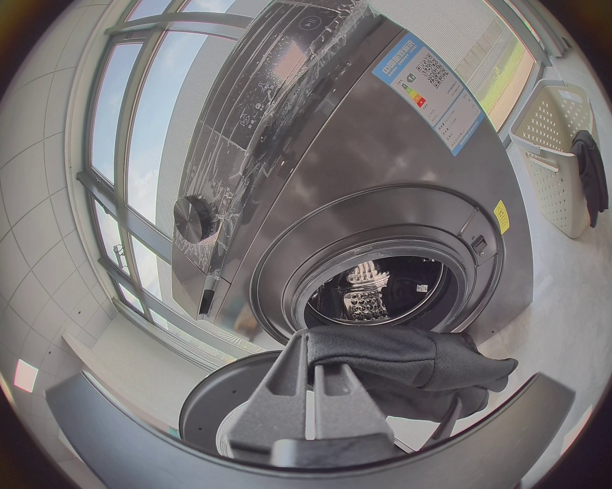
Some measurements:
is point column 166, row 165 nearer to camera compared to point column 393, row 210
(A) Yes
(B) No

(B) No

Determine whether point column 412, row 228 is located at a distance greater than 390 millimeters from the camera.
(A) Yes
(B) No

(B) No

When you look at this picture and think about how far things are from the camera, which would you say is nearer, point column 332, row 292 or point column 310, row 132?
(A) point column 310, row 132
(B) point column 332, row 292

(A) point column 310, row 132

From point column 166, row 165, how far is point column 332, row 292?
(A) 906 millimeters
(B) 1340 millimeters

(B) 1340 millimeters

